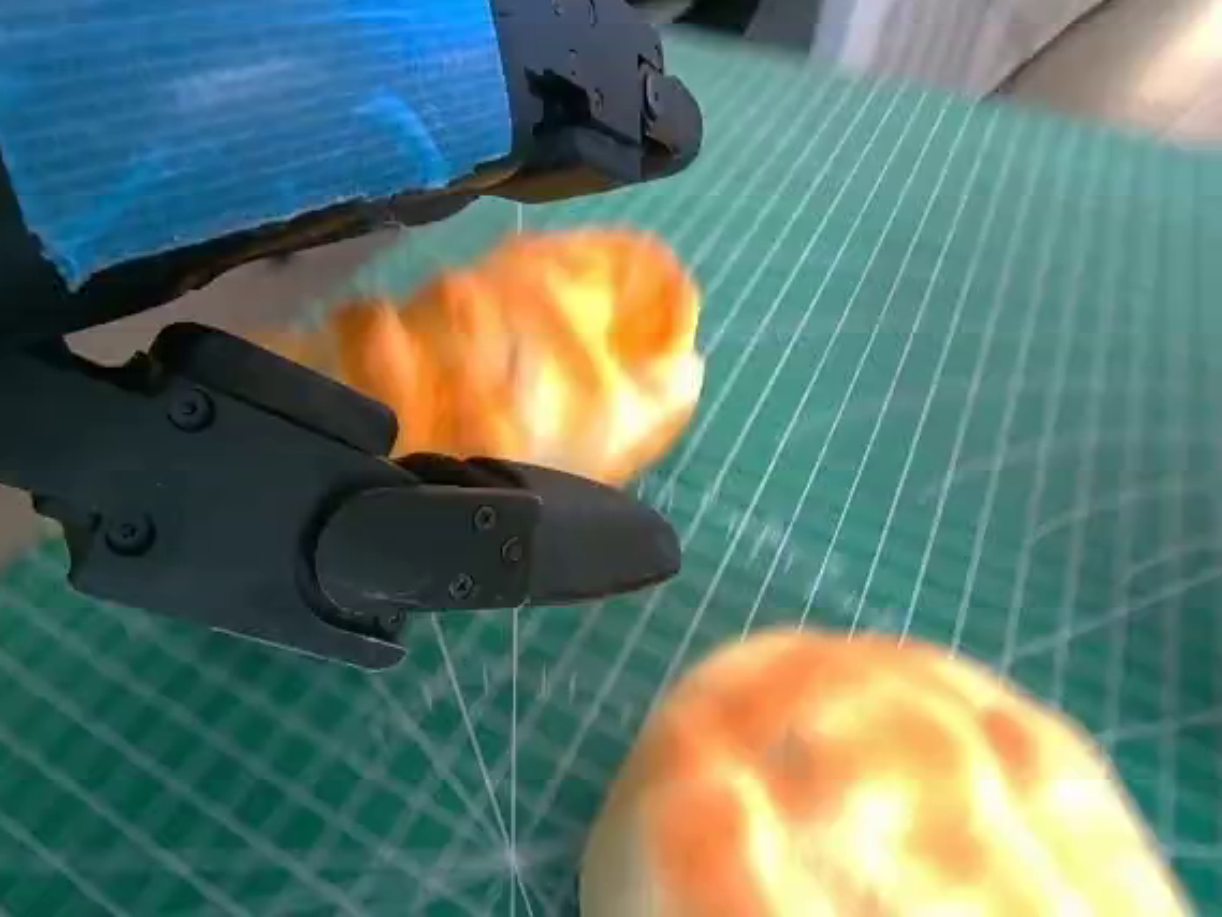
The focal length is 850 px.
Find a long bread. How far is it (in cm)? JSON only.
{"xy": [544, 346], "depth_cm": 17.0}
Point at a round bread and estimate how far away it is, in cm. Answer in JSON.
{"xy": [877, 780], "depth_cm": 9.7}
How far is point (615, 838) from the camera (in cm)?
11.0
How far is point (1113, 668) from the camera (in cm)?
16.1
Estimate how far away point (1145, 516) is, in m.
0.187
